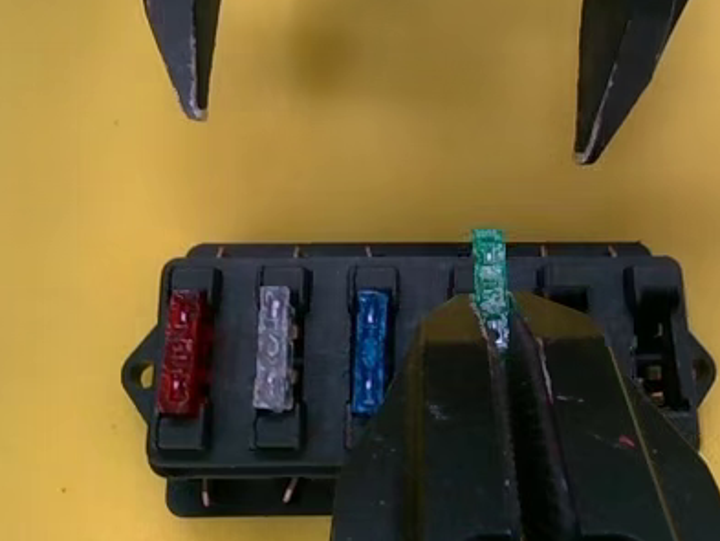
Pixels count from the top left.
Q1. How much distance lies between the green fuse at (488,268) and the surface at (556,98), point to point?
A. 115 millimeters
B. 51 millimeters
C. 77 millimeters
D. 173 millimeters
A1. C

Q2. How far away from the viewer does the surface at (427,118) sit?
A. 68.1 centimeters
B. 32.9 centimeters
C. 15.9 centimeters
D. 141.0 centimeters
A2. C

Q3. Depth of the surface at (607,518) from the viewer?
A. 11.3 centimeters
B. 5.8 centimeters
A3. B

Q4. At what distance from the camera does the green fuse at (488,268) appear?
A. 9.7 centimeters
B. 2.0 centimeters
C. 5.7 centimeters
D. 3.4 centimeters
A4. A

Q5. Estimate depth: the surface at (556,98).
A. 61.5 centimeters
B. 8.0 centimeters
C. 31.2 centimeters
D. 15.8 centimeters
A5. D

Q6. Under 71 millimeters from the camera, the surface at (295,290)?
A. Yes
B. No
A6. B

